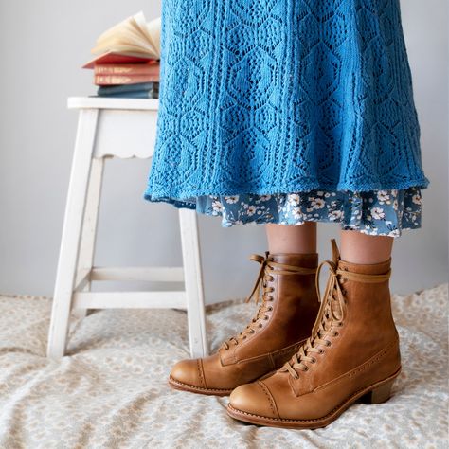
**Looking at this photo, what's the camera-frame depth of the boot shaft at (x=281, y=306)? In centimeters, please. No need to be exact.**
Its depth is about 138cm.

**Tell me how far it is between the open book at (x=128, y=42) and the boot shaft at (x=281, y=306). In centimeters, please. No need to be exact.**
My estimate is 55cm.

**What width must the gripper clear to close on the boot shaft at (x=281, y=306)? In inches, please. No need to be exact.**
Probably around 4in.

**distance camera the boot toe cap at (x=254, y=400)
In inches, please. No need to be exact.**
I'd estimate 49in.

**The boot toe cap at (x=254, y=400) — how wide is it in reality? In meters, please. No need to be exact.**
It measures about 0.06m.

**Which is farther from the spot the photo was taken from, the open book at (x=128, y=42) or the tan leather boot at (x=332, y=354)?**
The open book is further away.

